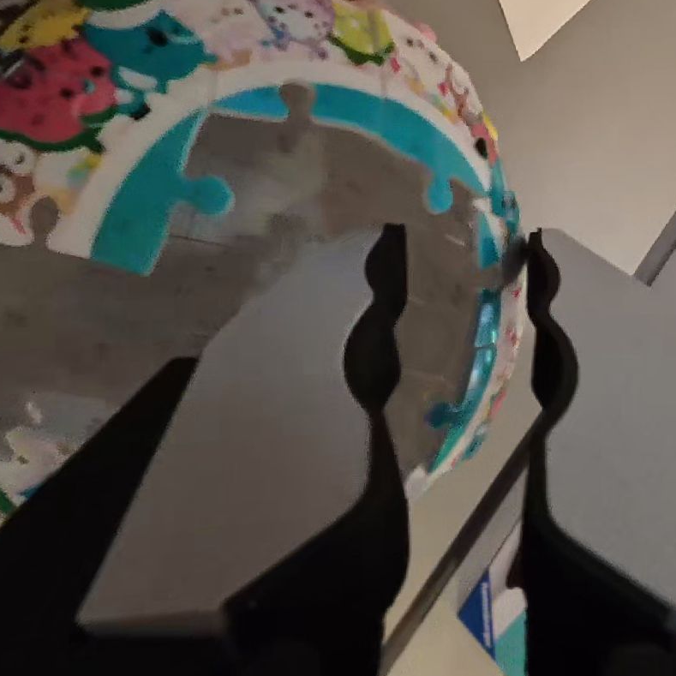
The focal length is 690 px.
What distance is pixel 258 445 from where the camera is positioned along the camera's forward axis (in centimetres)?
8.4

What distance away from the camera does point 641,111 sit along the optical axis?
1.012 feet

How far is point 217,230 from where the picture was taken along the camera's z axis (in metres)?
0.103

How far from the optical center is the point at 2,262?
0.104m

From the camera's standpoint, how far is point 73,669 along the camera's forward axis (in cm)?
6.6

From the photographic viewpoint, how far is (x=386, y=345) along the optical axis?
0.351ft

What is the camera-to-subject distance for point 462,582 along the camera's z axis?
43.5 centimetres
